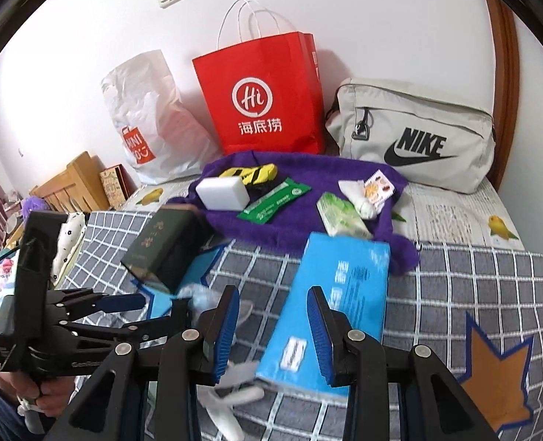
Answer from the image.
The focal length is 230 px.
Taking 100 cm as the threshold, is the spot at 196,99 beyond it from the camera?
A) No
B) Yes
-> A
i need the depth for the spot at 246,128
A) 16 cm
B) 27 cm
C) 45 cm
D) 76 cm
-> C
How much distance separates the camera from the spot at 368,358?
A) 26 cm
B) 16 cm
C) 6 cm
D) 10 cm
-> C
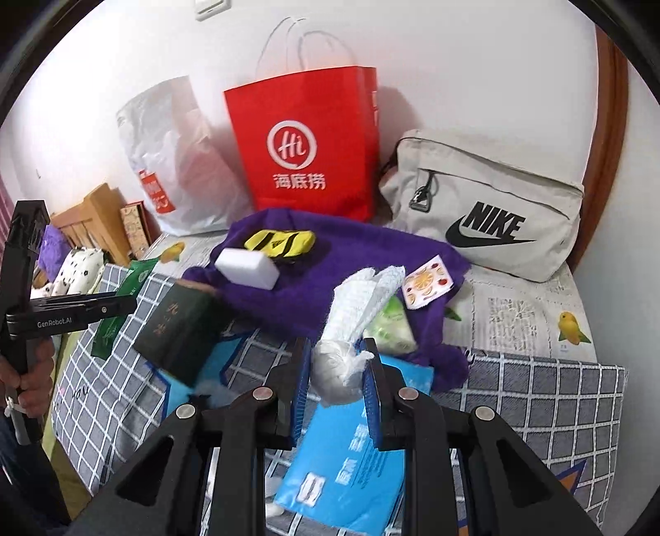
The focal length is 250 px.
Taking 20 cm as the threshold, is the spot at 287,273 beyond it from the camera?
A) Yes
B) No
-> A
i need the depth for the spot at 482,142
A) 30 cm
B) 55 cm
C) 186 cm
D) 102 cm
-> A
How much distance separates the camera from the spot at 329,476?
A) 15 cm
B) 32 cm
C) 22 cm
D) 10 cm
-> A
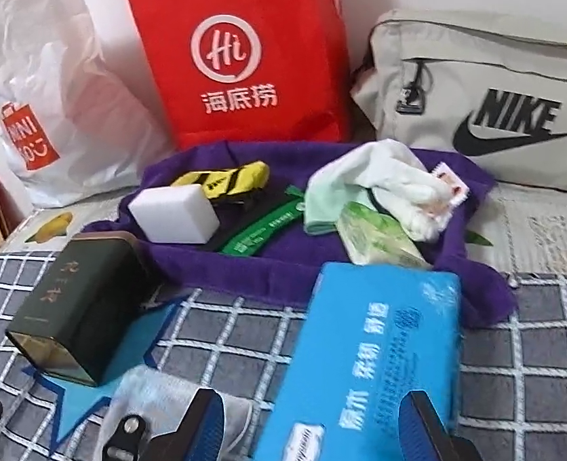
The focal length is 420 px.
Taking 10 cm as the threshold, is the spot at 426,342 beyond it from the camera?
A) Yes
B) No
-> A
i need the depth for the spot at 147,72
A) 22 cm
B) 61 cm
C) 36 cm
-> B
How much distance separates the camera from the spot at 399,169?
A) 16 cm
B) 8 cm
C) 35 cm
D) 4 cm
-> C
